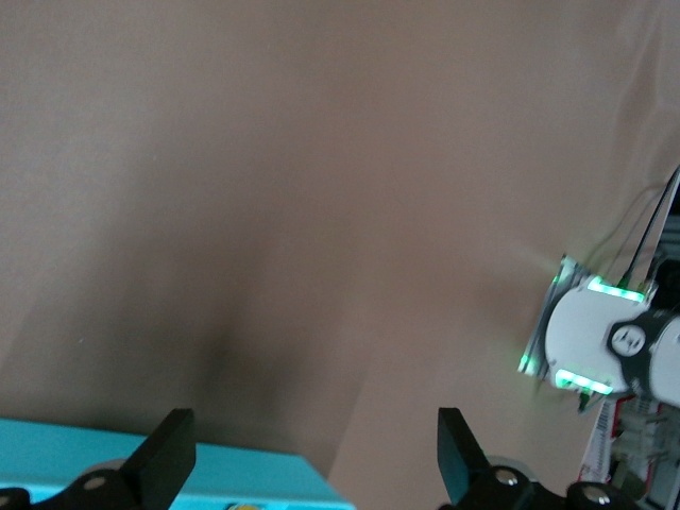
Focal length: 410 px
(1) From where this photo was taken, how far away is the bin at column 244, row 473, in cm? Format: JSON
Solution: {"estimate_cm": 36.7}
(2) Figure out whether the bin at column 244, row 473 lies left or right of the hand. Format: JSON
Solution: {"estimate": "left"}
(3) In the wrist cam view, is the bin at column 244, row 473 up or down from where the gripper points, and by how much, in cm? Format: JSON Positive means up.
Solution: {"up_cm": -14.7}
